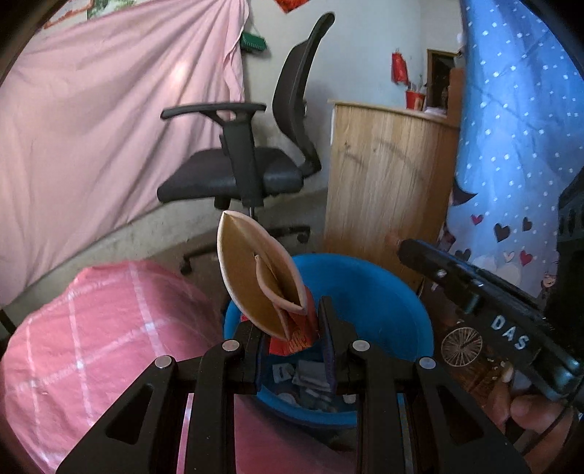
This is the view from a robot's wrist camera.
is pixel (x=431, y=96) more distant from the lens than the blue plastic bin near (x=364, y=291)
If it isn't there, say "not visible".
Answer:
yep
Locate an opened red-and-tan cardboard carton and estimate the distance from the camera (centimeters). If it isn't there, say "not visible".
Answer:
(x=256, y=277), 8.9 cm
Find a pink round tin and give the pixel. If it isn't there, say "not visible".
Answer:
not visible
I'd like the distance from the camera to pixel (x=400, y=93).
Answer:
199.5 cm
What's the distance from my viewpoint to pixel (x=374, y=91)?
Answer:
169.0 cm
